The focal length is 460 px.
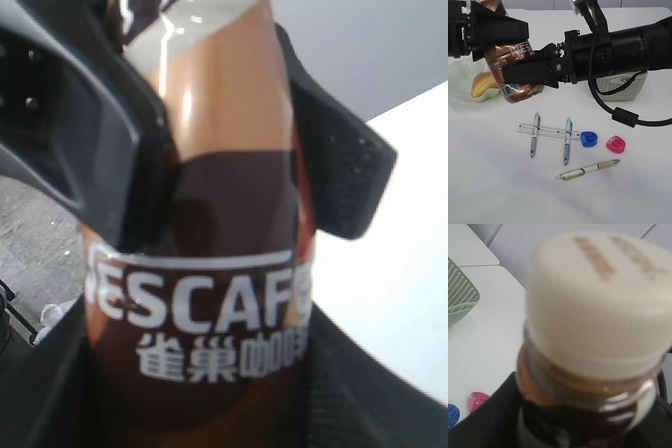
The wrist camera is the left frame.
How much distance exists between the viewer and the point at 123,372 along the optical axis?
88 millimetres

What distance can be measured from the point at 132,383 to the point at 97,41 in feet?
0.210

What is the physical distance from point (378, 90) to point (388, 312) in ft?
2.269

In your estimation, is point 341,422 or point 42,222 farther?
point 42,222

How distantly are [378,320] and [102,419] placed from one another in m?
0.369

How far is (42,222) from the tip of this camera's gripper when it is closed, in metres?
3.885

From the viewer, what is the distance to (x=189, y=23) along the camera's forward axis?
0.262ft

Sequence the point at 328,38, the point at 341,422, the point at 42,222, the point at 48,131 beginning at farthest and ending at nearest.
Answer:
the point at 42,222 → the point at 328,38 → the point at 48,131 → the point at 341,422

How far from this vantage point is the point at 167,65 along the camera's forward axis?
0.266ft

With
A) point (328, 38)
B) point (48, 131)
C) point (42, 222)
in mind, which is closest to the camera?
point (48, 131)

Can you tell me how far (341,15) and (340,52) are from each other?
6.9 cm

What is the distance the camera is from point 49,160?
0.095 metres

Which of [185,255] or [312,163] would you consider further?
[312,163]

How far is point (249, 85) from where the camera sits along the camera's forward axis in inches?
3.25

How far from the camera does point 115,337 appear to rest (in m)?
0.087

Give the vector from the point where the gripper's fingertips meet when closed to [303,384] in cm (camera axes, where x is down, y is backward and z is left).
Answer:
(1.2, 2.5, -2.5)

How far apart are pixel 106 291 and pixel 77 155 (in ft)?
0.089

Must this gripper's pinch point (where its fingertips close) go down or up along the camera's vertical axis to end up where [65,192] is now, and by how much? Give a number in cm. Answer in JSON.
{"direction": "up", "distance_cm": 2.7}

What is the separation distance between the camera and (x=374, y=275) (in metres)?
0.462

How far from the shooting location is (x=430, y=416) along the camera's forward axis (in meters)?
0.069

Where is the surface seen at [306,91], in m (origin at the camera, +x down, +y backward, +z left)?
(-0.032, -0.110, -0.020)

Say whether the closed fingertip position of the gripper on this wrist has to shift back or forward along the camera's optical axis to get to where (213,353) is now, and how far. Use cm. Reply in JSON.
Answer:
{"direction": "back", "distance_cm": 3.7}

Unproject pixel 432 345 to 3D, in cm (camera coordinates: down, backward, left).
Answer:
(9.6, -38.1, -16.5)

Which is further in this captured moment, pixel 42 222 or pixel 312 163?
pixel 42 222

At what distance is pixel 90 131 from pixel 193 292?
35mm

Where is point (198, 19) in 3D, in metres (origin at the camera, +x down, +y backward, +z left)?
(-0.036, -0.080, 0.004)

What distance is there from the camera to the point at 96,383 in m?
0.092
